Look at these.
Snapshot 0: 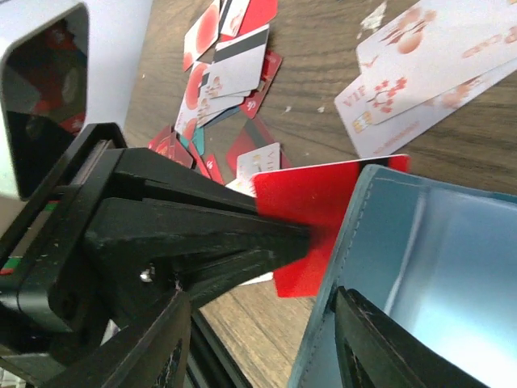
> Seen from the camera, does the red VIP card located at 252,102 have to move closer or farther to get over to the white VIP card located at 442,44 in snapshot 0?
closer
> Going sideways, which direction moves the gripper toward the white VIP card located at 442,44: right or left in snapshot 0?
right
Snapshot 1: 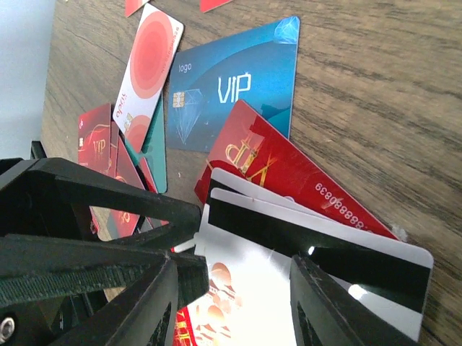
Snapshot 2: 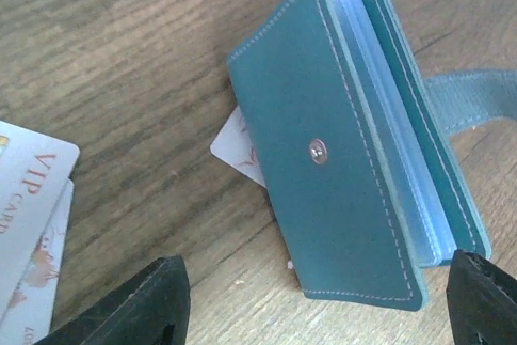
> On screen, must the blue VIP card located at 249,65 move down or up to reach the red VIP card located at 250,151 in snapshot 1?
down
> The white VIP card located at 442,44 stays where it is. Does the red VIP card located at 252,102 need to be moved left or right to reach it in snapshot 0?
right
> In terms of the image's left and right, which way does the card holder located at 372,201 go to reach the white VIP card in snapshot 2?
left
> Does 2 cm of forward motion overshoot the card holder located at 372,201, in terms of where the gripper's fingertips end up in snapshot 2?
no
